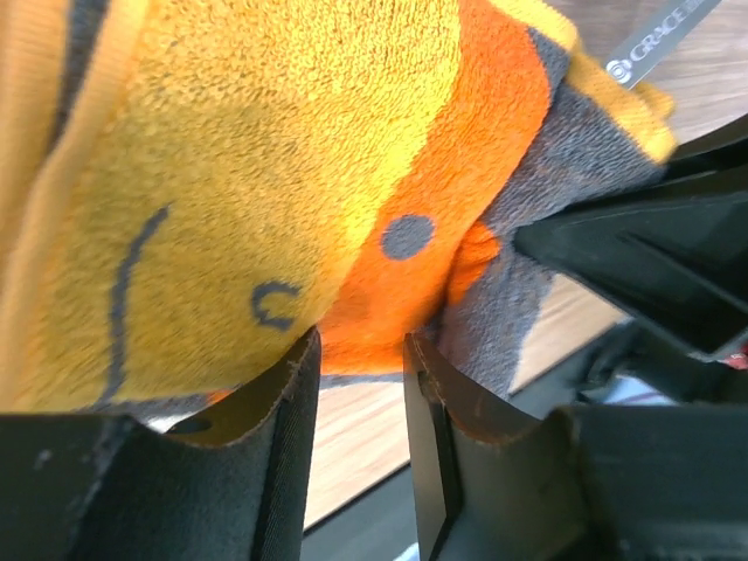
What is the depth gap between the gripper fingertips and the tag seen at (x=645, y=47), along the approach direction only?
Roughly 62mm ahead of the tips.
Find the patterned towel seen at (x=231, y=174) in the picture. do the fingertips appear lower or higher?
The fingertips are lower in the picture.
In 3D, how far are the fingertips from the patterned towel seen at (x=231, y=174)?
Roughly 71mm.
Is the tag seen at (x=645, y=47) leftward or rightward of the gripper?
Right, judging by the image.
